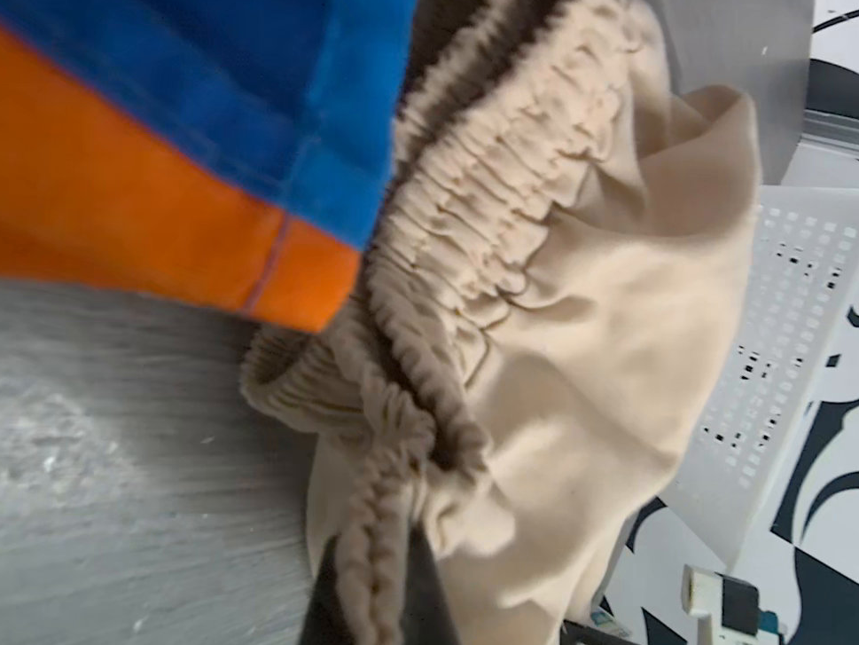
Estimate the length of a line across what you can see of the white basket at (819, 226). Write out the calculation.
Physical size ≈ 29.1 cm
Opposite edges: (711, 550), (830, 188)
Apparent size = sqrt((830 - 711)^2 + (550 - 188)^2) = 381 px
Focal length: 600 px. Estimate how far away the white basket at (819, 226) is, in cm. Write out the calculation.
Depth = focal length * physical size / apparent size = 600 * 29.1 / 381 = 45.8 cm
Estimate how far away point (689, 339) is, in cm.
14.6
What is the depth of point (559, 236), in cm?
13.0
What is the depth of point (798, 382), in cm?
45.8
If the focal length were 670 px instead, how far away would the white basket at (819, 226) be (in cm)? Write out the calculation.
Depth = focal length * physical size / apparent size = 670 * 29.1 / 381 = 51.2 cm
